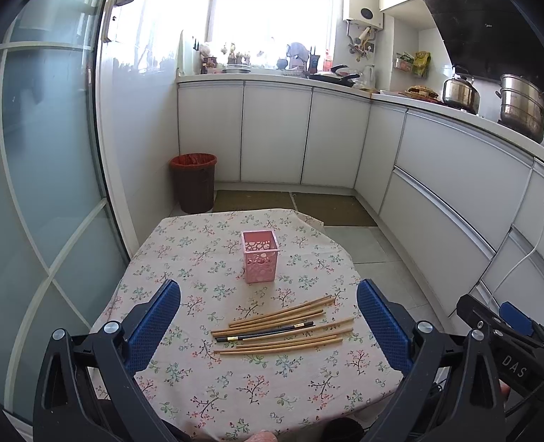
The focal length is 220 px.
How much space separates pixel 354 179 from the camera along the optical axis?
1.473m

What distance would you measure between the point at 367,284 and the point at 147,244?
2.079ft

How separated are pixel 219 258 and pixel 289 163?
3.223 ft

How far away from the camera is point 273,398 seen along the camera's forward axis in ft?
0.908

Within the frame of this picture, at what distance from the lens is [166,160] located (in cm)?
107.7

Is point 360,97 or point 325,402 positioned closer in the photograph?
point 325,402

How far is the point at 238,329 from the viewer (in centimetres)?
39.0

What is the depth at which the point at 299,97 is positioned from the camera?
1.145 m

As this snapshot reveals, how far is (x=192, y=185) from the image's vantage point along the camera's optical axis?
1.109 meters

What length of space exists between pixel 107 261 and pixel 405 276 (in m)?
1.183

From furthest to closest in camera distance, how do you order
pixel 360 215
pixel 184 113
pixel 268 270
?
1. pixel 360 215
2. pixel 184 113
3. pixel 268 270

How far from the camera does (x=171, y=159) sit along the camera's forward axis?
1152 millimetres

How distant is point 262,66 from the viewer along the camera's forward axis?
1507 mm

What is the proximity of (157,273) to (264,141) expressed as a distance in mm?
1041

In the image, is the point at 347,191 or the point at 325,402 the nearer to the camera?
the point at 325,402

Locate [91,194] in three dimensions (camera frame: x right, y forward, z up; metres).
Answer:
(-0.411, 0.369, 0.060)

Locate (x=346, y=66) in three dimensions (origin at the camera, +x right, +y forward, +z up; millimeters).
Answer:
(518, 1164, 1063)

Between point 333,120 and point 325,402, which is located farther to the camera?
point 333,120

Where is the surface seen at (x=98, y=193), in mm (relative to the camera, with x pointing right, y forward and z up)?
(-414, 399, 66)

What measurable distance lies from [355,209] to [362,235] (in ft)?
0.943

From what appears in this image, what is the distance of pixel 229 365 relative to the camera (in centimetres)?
32.4

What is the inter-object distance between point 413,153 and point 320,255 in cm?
72.0

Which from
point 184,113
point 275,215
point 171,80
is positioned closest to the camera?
point 275,215
